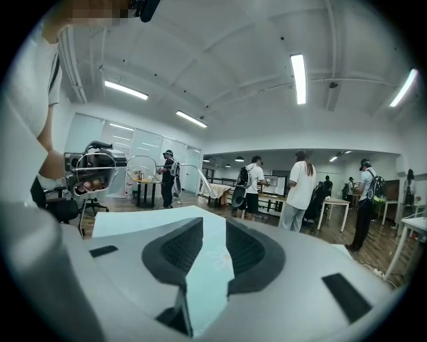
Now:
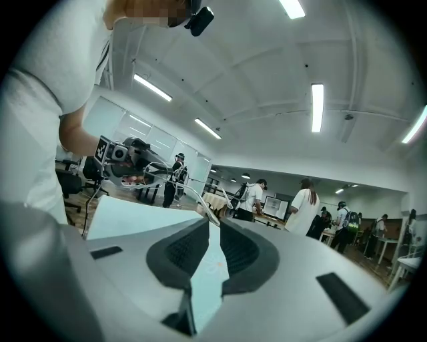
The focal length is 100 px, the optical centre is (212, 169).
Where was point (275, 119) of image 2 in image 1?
[258, 97]
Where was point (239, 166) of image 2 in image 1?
[231, 151]
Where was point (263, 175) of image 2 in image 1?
[256, 154]
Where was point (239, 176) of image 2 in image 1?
[232, 161]
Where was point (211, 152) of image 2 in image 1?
[200, 142]
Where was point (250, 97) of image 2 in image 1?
[229, 78]
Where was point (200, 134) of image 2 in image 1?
[185, 126]
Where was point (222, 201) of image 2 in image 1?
[221, 188]
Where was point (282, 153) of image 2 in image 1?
[271, 130]
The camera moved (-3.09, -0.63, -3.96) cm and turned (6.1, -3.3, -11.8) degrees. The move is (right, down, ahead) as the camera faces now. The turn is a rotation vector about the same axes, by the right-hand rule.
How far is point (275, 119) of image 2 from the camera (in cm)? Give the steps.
Same point in image 1: (258, 97)
Lens distortion: too large to triangulate
Estimated depth ≈ 292.2 cm
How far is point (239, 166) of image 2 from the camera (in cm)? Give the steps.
Same point in image 1: (231, 151)
Lens distortion: small
Corrected for the turn = (231, 151) rotated by (-6.1, 3.3, 11.8) degrees = (239, 166)
Shift in x = 239 − 239 = 0 px, too small to triangulate
Estimated depth ≈ 434.2 cm
